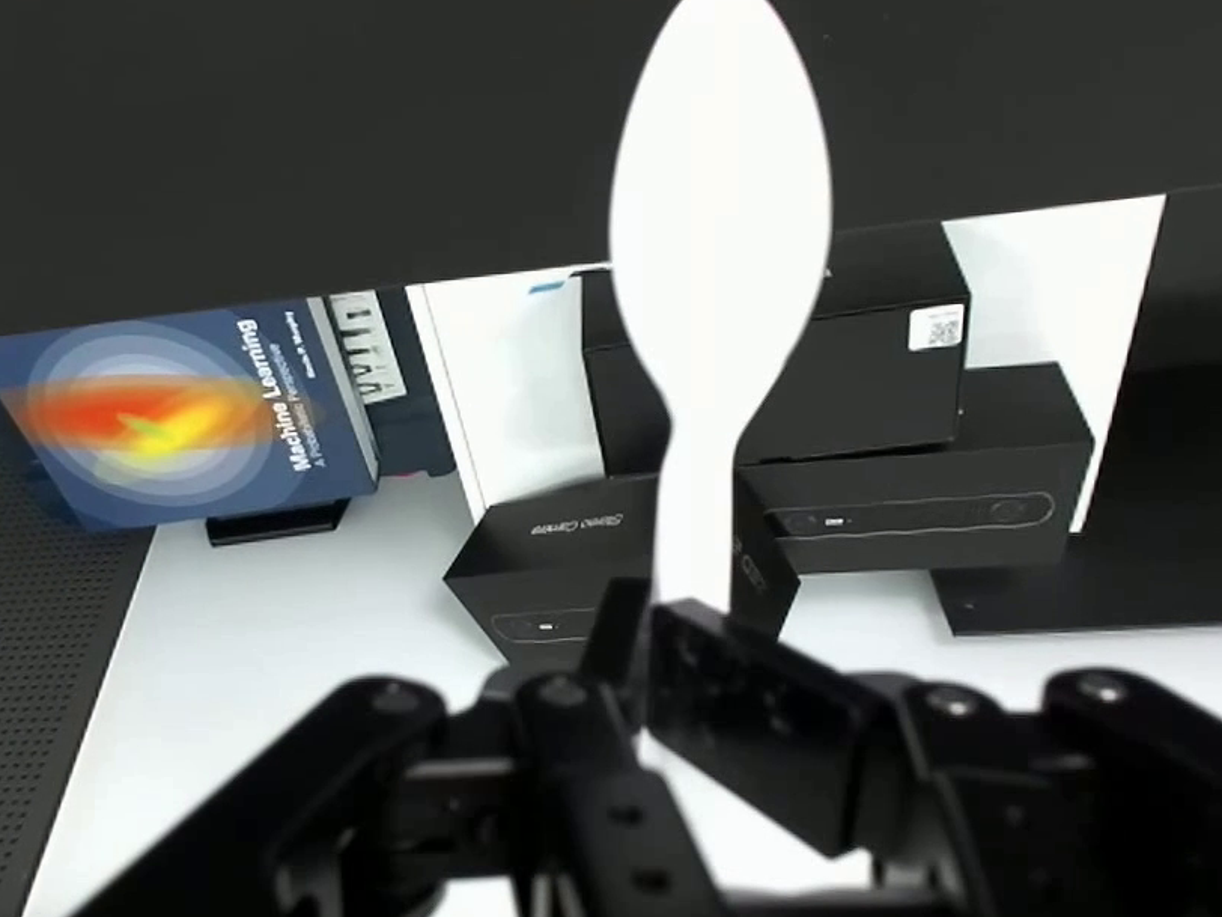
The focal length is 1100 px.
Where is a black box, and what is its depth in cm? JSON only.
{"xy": [962, 506], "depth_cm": 66.8}
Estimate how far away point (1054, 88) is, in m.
0.366
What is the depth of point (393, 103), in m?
0.380
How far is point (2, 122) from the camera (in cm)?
39.3
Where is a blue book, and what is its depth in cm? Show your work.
Pixel: (185, 416)
Opposite edges: (3, 440), (357, 396)
Size in the image = sqrt((357 - 3)**2 + (440 - 396)**2) = 357 px
Physical size ~ 27.4 cm
Depth = focal length * physical size / size in the image = 1100 * 27.4 / 357 = 84.4 cm
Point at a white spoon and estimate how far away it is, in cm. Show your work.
Pixel: (721, 187)
Opposite edges: (616, 295), (816, 295)
Size in the image = 816 - 616 = 200 px
Physical size ~ 3.4 cm
Depth = focal length * physical size / size in the image = 1100 * 3.4 / 200 = 18.7 cm
